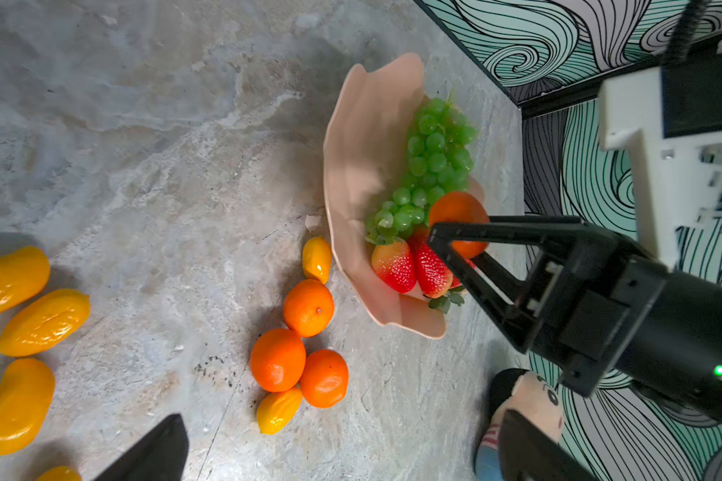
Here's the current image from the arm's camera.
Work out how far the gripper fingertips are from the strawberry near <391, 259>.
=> Around 8.7 in, I'd say.
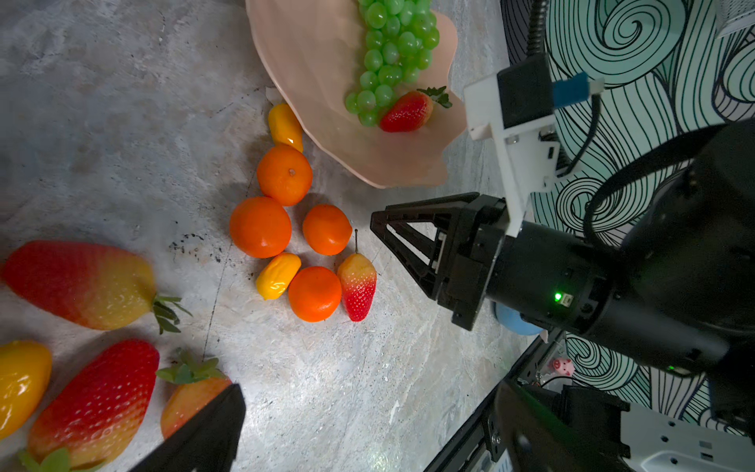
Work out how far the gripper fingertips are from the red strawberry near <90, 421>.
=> Around 5.6 in, I'd say.
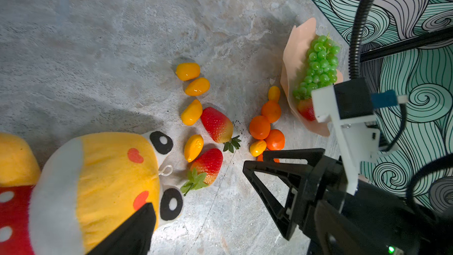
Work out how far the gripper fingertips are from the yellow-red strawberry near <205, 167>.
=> Around 5.9 in, I'd say.
